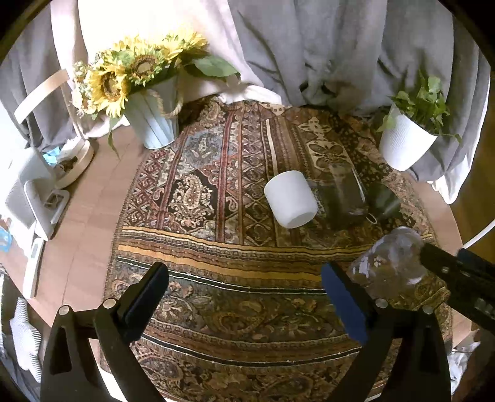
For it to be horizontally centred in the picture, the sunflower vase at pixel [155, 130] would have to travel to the right.
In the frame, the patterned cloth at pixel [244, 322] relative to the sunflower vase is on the right.
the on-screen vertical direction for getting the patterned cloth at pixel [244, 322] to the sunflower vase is up
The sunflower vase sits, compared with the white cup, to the left in the photo.
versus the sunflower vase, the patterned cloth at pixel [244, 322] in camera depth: closer
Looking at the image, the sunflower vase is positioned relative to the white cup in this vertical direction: up.
